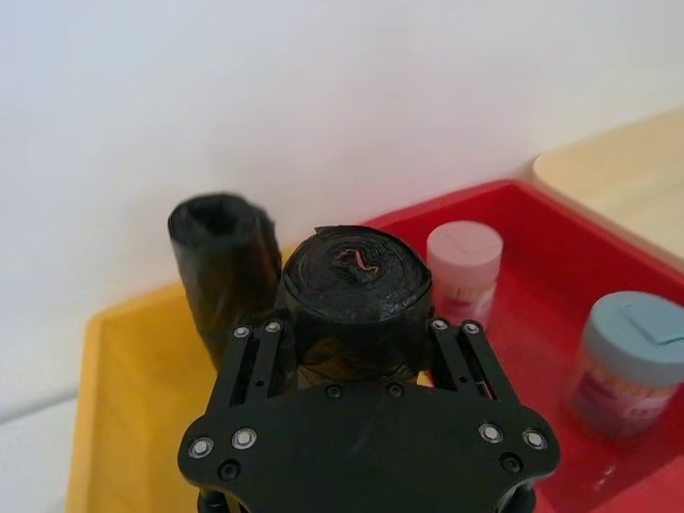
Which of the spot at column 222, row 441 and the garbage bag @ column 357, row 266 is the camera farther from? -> the garbage bag @ column 357, row 266
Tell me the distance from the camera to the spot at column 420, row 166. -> approx. 13.7 inches
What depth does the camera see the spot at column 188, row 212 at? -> approx. 8.2 inches
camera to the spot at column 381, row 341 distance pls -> approx. 5.5 inches
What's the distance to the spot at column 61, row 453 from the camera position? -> approx. 11.7 inches
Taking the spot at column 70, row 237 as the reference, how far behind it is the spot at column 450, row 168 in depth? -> approx. 4.5 inches
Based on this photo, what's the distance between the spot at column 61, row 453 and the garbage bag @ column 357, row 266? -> approx. 11.3 inches
